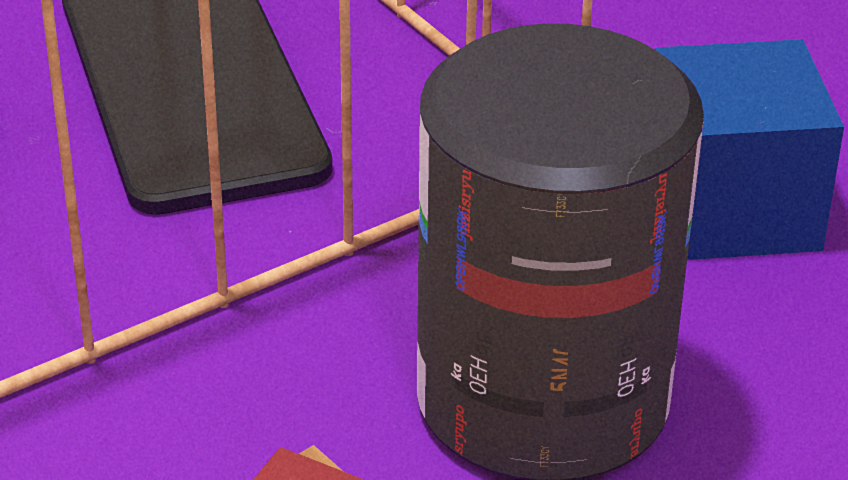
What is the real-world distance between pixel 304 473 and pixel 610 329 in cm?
9.2

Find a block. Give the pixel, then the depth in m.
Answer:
(761, 148), 0.632 m

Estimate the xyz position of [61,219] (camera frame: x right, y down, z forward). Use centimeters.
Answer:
(-11.8, -0.7, 67.0)

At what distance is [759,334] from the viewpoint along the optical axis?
2.066ft

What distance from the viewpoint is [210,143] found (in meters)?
0.597

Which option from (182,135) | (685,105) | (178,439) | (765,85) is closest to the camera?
(685,105)

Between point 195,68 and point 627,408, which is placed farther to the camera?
point 195,68

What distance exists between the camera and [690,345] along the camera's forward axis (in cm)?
62.5

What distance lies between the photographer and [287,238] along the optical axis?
66.4 cm

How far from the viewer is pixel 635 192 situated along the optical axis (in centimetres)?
51.6

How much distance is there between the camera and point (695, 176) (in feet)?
1.770

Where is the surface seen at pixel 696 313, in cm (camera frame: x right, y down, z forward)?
(8.4, 2.3, 63.7)

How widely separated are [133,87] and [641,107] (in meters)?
0.242

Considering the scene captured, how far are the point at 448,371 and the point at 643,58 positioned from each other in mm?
100

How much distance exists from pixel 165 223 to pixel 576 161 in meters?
0.198

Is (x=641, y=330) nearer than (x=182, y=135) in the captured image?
Yes

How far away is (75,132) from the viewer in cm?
70.8

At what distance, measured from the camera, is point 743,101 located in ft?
2.102
